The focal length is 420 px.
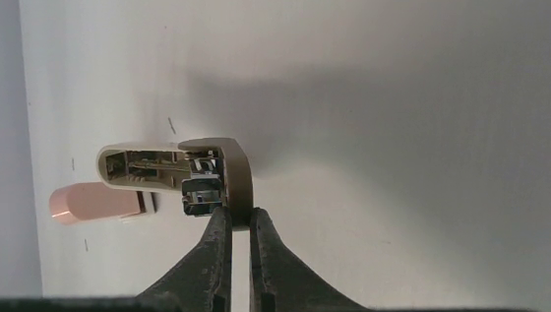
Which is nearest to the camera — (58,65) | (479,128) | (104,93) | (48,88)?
(479,128)

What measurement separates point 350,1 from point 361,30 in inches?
0.44

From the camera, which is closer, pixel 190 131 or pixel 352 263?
pixel 352 263

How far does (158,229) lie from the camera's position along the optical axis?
0.286 metres

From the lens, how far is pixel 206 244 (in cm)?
10.5

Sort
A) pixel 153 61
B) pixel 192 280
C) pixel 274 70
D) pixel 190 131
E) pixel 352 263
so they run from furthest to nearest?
pixel 153 61 > pixel 190 131 > pixel 274 70 > pixel 352 263 > pixel 192 280

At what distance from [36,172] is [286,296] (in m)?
0.615

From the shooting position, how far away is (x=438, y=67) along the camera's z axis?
0.128m

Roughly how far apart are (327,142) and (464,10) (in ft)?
0.210

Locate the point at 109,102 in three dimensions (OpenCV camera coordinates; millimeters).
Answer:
(-135, -43, 336)

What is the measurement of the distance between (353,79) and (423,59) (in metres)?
0.027

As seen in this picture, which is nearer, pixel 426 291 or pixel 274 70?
pixel 426 291

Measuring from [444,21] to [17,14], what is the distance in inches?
26.60

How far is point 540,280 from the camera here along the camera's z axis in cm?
11.2

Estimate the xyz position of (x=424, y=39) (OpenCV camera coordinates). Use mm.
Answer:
(44, -35, 130)

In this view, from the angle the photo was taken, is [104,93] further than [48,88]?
No

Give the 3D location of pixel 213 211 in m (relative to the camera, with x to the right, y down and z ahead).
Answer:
(-0.022, 0.019, 0.146)

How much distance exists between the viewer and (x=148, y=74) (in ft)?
0.905

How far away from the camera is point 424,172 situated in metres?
0.134

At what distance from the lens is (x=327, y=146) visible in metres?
0.163

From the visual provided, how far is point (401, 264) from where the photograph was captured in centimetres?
14.3

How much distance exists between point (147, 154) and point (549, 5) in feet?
0.529

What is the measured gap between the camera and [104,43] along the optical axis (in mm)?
331
